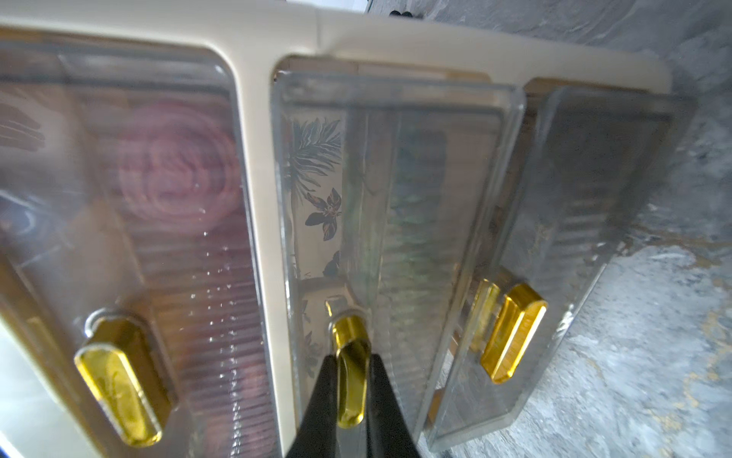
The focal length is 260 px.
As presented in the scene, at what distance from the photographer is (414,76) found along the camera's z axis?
66 mm

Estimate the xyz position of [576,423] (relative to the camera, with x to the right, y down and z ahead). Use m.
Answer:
(0.125, 0.104, 0.143)

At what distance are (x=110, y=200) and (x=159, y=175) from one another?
13mm

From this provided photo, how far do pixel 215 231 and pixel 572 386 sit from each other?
0.643 ft

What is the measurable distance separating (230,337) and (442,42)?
10.4cm

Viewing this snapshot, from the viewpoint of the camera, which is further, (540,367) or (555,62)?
(540,367)

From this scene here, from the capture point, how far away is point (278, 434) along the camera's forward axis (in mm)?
111

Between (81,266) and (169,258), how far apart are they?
20 millimetres

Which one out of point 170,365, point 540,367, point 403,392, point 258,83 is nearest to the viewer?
point 258,83

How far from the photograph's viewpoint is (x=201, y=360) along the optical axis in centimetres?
8.8

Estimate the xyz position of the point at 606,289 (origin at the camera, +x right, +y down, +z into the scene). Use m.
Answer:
(0.124, 0.030, 0.126)

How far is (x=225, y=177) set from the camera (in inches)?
2.57

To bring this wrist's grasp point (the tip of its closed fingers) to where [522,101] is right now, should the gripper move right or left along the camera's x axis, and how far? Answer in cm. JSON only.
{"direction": "right", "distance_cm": 4.8}

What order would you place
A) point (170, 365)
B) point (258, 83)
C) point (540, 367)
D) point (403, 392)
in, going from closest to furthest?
point (258, 83)
point (170, 365)
point (403, 392)
point (540, 367)

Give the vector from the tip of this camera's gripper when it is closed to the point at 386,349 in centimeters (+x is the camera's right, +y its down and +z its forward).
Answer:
(1.2, -0.4, 0.7)

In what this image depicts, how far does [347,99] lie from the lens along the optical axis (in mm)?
63

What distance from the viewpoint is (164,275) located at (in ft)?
0.24

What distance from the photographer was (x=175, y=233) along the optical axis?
0.225ft

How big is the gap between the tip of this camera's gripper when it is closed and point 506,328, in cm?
6.5

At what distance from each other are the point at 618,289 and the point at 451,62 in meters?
0.13

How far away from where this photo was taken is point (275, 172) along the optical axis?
6.6 cm

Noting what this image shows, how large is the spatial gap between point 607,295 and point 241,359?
0.17m

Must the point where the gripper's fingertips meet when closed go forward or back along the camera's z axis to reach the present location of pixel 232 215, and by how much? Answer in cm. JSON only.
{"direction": "back", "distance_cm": 2.6}

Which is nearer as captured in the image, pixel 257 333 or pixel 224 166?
pixel 224 166

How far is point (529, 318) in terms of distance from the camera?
103mm

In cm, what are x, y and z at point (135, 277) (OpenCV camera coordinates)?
(-6.1, 1.4, 7.1)
